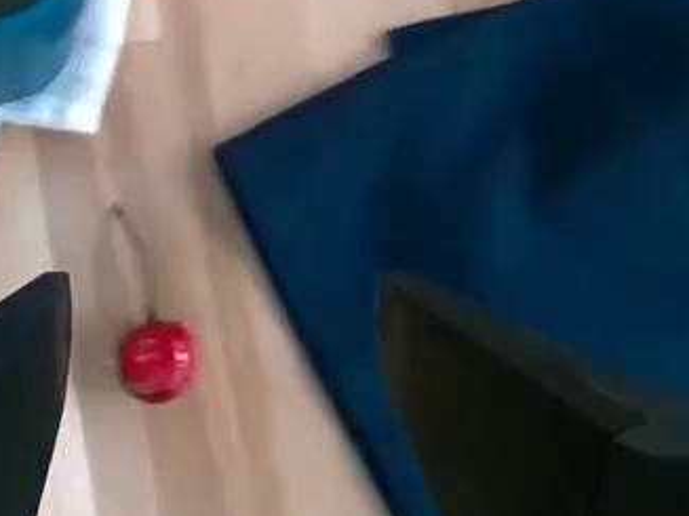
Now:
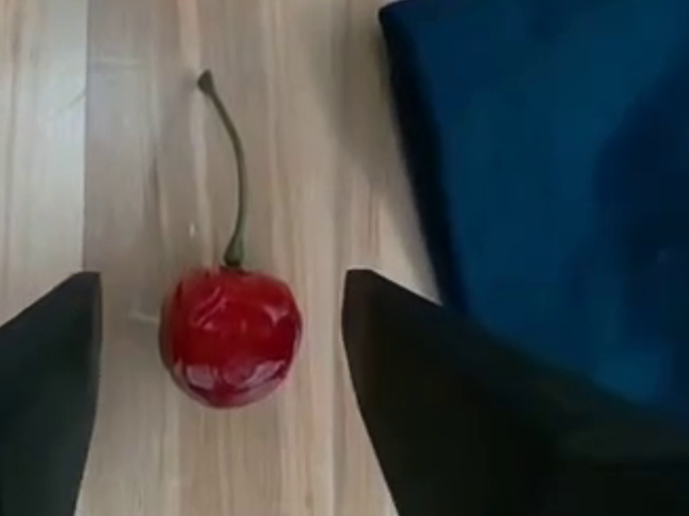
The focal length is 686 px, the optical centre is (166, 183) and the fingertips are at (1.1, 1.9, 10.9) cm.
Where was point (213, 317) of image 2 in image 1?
[146, 352]
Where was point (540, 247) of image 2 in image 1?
[338, 278]
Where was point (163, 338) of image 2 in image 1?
[117, 371]
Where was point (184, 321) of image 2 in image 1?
[129, 358]
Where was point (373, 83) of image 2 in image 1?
[220, 193]
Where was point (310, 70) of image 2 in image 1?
[180, 192]
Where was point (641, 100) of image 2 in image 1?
[374, 176]
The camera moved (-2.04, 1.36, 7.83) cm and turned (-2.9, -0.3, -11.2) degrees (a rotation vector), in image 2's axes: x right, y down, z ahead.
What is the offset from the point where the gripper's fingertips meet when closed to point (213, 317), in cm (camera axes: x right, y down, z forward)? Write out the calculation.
In image 1: (146, 352)
Lens distortion: small
Corrected for the turn = (146, 352) rotated by (2.9, 0.3, 11.2) degrees = (121, 309)
Parallax in x = 121 - 213 = -92 px
Pixels from centre = 121 - 166 = -45 px
Depth = (focal length * move right - pixels from centre * move ahead) / parallax = (686 * (-2.04) - (-45) * 7.83) / (-92) = (-1399.44 - (-352.35)) / (-92) = -1047.09 / (-92) = 11.4 cm
Right of the camera = (x - centre x) * depth / focal length = (213 - 166) * 11.4 / 686 = 0.8 cm
Down from the camera = (y - centre y) * depth / focal length = (317 - 183) * 11.4 / 686 = 2.2 cm
Offset = (right, down, depth) - fingertips = (0.8, 2.2, 11.4) - (1.1, 1.9, 10.9) = (-0.3, 0.3, 0.5) cm
Between the fingers? yes
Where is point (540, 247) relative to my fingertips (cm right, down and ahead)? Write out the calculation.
In image 1: (338, 278)
Lens distortion: small
Corrected for the turn = (338, 278) rotated by (2.9, 0.3, 11.2) degrees = (322, 275)
Parallax in x = 322 - 540 = -218 px
Pixels from centre = 322 - 166 = 156 px
Depth = (focal length * move right - pixels from centre * move ahead) / parallax = (686 * (-2.04) - 156 * 7.83) / (-218) = (-1399.44 - 1221.48) / (-218) = -2620.92 / (-218) = 12.0 cm
Right of the camera = (x - centre x) * depth / focal length = (540 - 166) * 12.0 / 686 = 6.5 cm
Down from the camera = (y - centre y) * depth / focal length = (247 - 183) * 12.0 / 686 = 1.1 cm
Offset = (right, down, depth) - fingertips = (6.5, 1.1, 12.0) - (1.1, 1.9, 10.9) = (5.4, -0.8, 1.1) cm
Between the fingers? no
